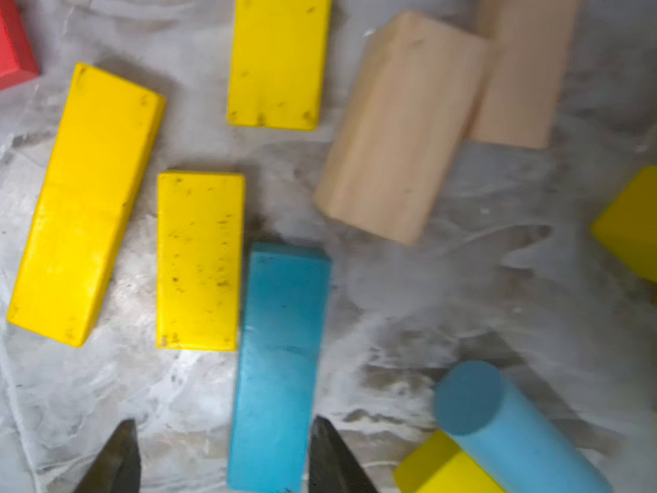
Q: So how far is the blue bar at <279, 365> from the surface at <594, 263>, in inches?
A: 5.0 inches
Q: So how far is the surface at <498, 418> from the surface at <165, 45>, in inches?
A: 6.5 inches
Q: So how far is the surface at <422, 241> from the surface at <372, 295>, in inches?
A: 1.1 inches
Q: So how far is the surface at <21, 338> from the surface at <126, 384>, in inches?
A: 1.8 inches
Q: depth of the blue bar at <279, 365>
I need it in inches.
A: 5.9 inches
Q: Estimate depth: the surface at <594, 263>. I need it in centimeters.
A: 18.4 centimeters
